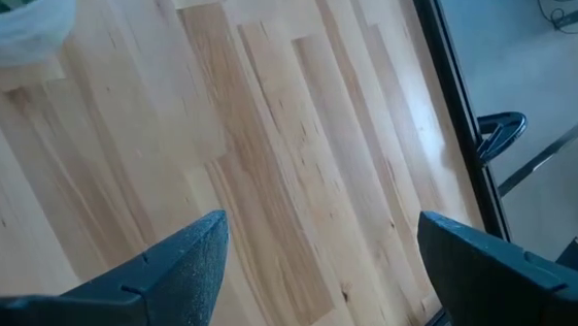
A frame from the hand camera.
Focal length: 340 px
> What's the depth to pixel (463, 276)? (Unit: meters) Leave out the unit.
0.082
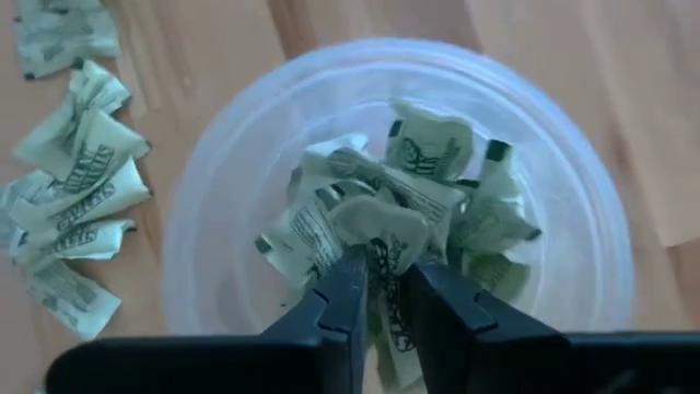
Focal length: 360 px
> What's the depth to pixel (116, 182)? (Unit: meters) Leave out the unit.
0.175
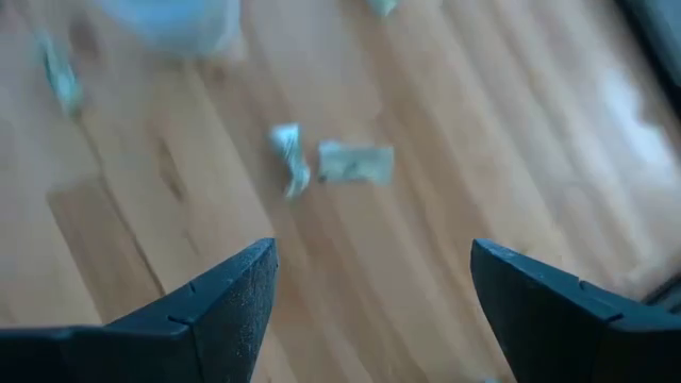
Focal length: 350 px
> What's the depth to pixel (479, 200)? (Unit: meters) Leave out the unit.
0.301
